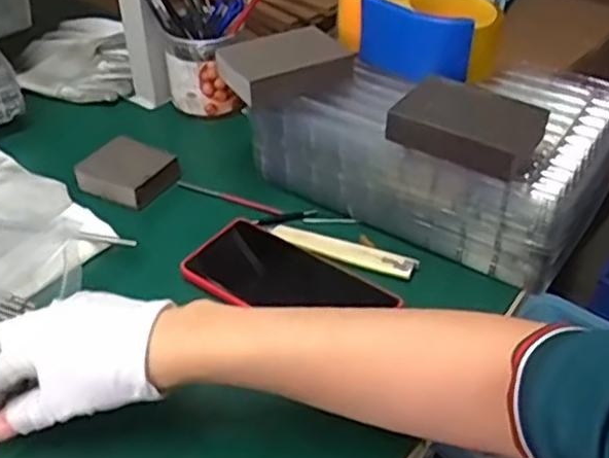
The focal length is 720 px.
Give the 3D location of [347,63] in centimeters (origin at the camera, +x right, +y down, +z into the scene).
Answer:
(3.6, -13.9, 60.1)

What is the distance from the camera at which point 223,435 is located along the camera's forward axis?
0.47m

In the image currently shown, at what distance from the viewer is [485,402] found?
1.216ft

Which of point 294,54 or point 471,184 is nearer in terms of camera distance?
point 471,184

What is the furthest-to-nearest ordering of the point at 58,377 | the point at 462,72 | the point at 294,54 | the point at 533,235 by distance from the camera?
1. the point at 294,54
2. the point at 462,72
3. the point at 533,235
4. the point at 58,377

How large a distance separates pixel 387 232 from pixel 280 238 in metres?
0.09

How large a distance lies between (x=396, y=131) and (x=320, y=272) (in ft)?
0.43

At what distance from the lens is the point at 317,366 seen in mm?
391

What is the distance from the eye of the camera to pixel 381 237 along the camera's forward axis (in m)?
0.60

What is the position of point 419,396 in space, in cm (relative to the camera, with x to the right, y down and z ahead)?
(6.2, 9.0, 38.4)

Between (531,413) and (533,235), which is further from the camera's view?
(533,235)

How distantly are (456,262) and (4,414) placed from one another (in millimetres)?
345

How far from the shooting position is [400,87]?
60.9 cm

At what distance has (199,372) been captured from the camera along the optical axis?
0.40 m

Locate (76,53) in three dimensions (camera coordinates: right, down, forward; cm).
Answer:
(-25.4, -19.7, 80.7)

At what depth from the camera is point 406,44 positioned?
59.9 centimetres

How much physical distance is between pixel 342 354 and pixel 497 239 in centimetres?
20.9

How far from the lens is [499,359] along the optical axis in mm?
371

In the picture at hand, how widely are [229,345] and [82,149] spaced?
16.42 inches

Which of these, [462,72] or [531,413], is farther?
[462,72]

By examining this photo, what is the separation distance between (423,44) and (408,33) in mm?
16

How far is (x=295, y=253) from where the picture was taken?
58.9 centimetres

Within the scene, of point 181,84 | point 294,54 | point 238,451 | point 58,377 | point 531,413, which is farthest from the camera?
point 181,84
